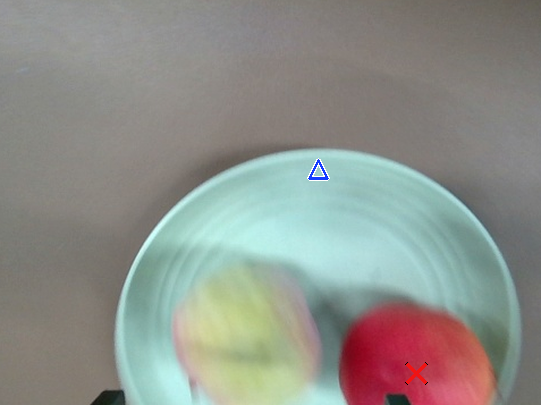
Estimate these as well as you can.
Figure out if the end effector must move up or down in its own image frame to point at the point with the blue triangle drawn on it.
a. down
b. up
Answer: b
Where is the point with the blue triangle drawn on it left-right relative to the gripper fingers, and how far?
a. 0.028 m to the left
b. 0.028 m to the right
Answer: b
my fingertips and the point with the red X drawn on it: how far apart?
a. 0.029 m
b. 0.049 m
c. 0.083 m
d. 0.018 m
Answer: c
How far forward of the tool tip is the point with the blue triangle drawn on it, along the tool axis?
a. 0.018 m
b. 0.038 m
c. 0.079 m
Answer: c
